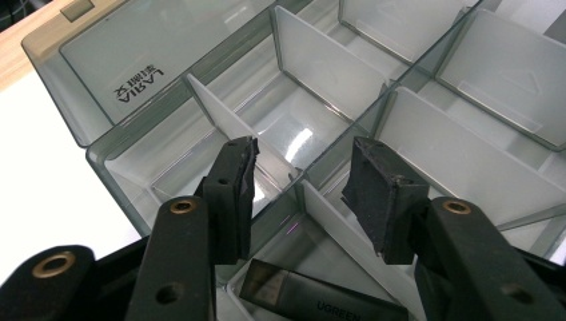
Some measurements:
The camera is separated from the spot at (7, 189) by 15.4 cm.
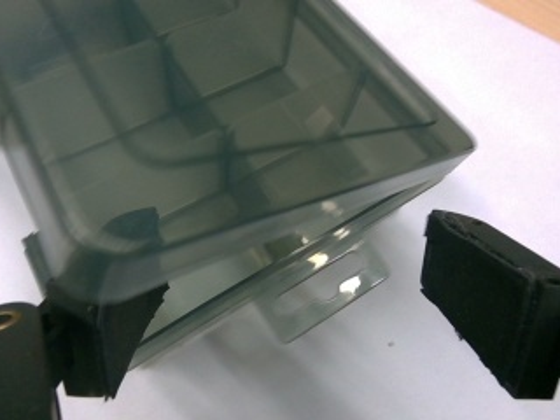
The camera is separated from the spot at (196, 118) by 17.2 cm.
